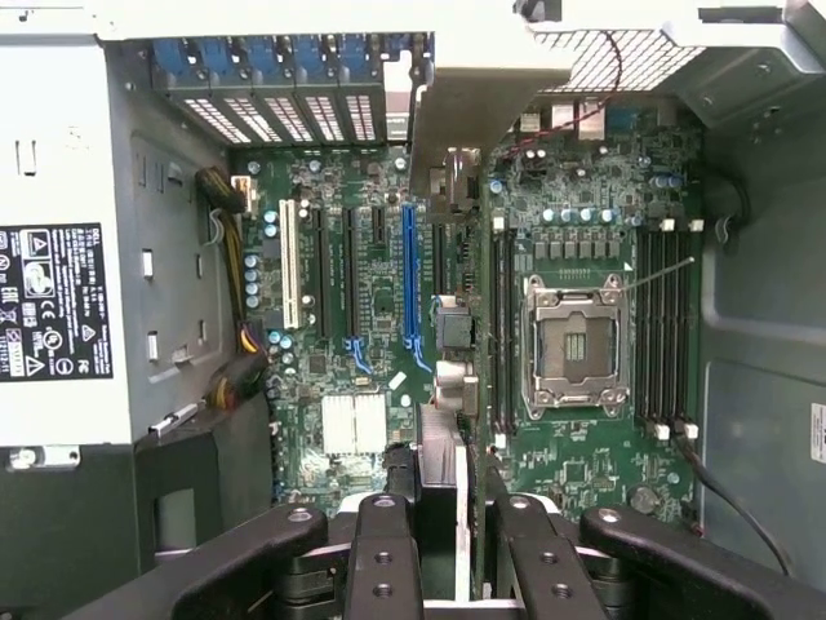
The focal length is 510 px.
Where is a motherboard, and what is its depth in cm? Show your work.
Location: (377, 300)
Edges: (248, 313), (697, 313)
Size in the image = 697 - 248 = 449 px
Real size: about 31.8 cm
Depth = focal length * real size / size in the image = 510 * 31.8 / 449 = 36.1 cm
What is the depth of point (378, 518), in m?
0.10
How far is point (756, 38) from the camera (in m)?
0.22
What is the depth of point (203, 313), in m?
0.30
